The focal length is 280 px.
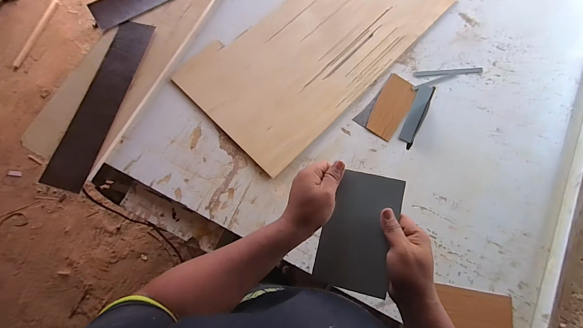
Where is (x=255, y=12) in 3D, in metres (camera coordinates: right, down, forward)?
(-0.104, -0.431, 0.807)

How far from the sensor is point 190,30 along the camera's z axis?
2.573 ft

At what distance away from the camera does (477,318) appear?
2.175 feet

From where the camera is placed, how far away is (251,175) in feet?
2.320

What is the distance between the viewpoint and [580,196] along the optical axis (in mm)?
689

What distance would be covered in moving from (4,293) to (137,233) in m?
0.560

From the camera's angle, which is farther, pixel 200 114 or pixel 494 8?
pixel 494 8

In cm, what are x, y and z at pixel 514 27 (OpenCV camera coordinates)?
(64.1, -39.3, 82.1)

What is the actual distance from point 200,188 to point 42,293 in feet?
3.539

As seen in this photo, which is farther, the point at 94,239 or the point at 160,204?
the point at 94,239

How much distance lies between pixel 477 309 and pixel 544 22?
823 millimetres

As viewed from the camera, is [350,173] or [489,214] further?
[489,214]

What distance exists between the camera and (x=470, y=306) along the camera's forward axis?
67.5 centimetres

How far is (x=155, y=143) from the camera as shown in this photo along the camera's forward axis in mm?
714

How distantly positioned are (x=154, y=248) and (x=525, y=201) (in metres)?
1.406

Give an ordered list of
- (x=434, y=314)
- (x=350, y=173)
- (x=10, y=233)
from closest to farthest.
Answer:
(x=434, y=314), (x=350, y=173), (x=10, y=233)

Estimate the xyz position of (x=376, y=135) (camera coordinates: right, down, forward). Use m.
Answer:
(0.223, -0.074, 0.743)

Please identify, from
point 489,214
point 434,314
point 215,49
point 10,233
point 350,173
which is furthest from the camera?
point 10,233

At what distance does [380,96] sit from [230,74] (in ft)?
1.356

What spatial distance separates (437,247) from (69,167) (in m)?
0.898

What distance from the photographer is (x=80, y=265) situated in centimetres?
123.1

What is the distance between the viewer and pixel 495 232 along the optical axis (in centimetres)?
69.7

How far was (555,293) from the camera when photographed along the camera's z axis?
63.2 centimetres
